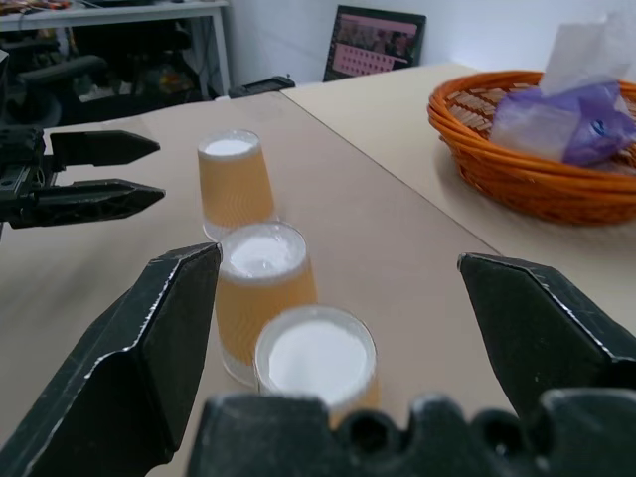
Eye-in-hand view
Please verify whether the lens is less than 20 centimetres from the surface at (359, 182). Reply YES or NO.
NO

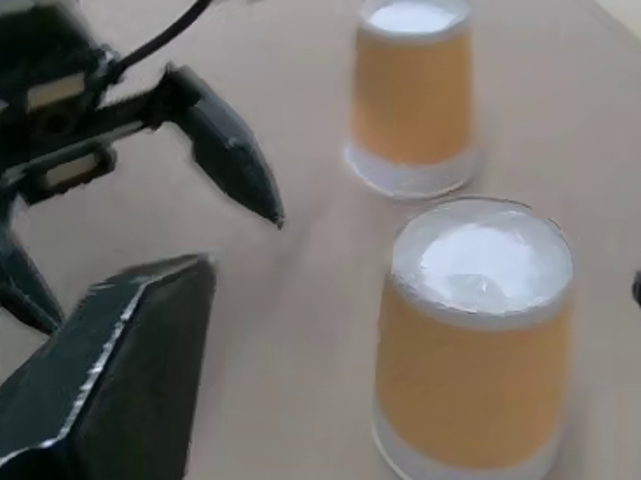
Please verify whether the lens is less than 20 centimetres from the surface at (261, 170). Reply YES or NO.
NO

